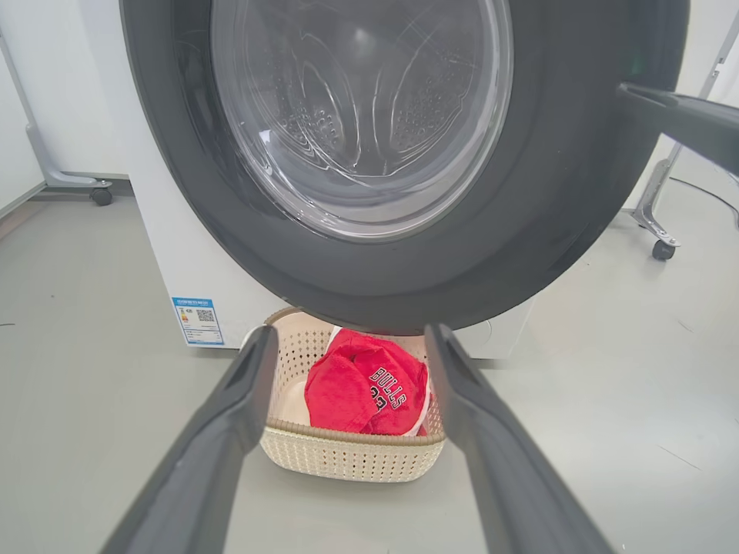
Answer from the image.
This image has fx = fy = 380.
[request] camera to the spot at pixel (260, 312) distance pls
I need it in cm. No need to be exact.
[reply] approximately 53 cm
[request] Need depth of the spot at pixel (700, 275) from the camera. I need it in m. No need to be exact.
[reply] approximately 0.97 m
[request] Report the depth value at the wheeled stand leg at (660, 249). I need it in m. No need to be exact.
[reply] approximately 1.01 m
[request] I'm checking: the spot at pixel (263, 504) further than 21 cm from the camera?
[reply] yes
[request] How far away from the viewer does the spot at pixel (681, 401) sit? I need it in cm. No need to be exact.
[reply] approximately 65 cm
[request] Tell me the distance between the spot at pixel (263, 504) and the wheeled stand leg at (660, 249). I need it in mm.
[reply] approximately 1114 mm
